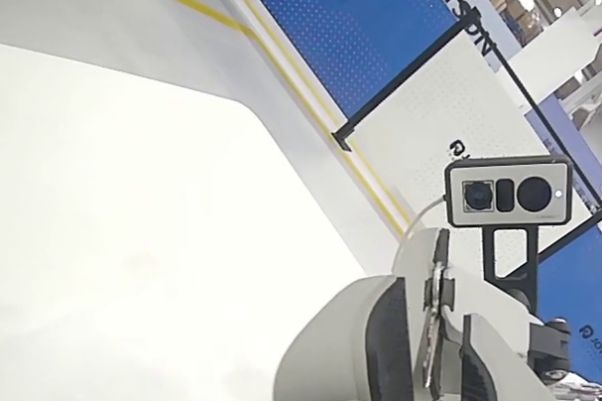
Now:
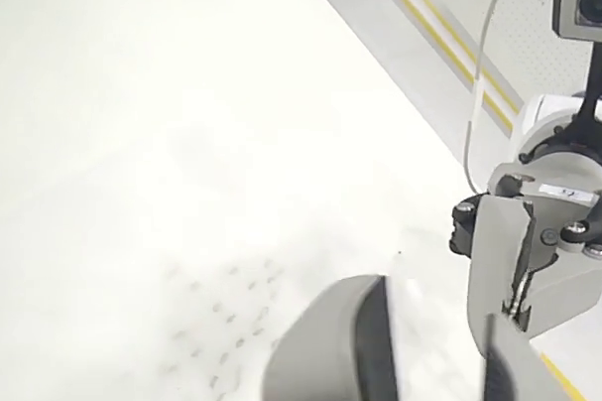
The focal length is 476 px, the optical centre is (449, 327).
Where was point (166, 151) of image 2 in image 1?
[143, 307]
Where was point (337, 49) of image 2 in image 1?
[308, 227]
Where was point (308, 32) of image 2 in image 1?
[285, 211]
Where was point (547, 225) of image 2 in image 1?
out of view
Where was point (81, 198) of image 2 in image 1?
[54, 346]
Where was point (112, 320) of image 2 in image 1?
out of view
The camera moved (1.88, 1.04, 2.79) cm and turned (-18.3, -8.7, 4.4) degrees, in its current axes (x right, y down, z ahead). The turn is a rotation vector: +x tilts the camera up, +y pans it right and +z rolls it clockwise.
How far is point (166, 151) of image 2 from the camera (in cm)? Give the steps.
Match in image 1: (143, 307)
Lens distortion: too large to triangulate
Depth ~ 29.6 cm
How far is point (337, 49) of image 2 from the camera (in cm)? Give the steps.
Match in image 1: (308, 227)
Lens distortion: too large to triangulate
Depth ~ 51.2 cm
